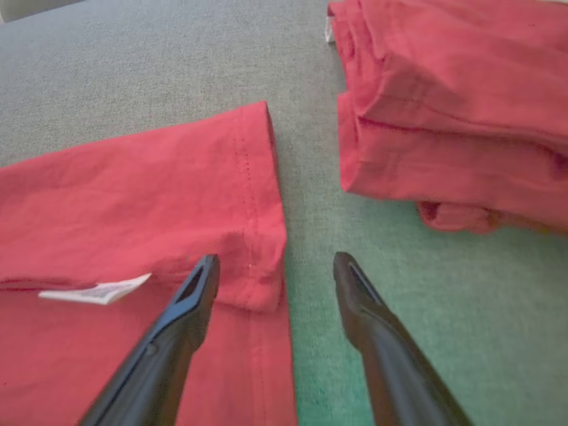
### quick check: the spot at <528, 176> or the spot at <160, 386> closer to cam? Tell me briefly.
Should be the spot at <160, 386>.

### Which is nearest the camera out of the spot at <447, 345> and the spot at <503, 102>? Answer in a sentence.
The nearer one is the spot at <503, 102>.

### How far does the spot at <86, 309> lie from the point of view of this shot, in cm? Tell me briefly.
Roughly 13.4 cm from the viewpoint.

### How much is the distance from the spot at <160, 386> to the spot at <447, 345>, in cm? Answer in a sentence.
That's roughly 11.8 cm.

